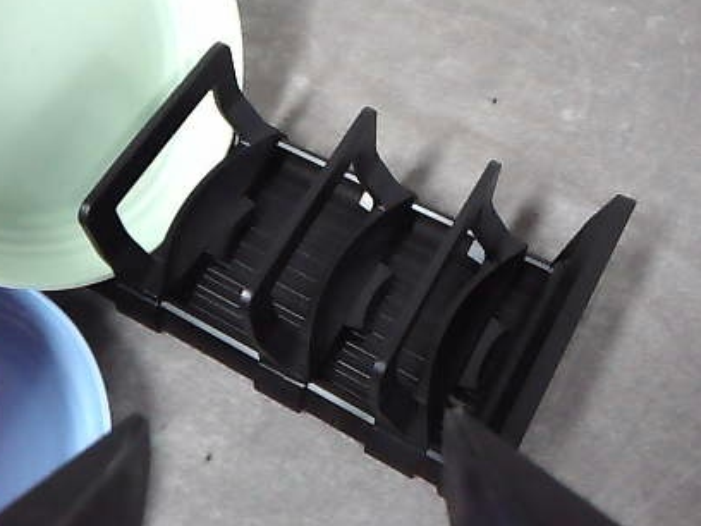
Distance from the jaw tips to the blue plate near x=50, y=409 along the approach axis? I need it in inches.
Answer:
Around 7.4 inches to go.
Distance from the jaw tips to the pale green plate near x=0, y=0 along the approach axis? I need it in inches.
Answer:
Around 9.1 inches to go.
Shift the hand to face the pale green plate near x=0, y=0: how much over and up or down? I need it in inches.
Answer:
Move 4.7 inches left and 2.1 inches up to align with the pale green plate near x=0, y=0.
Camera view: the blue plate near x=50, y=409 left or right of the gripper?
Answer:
I'd say left.
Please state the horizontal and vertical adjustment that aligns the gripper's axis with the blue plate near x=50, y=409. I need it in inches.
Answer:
To center the blue plate near x=50, y=409 on the tool axis, the gripper moves 4.2 inches left and 4.6 inches down.
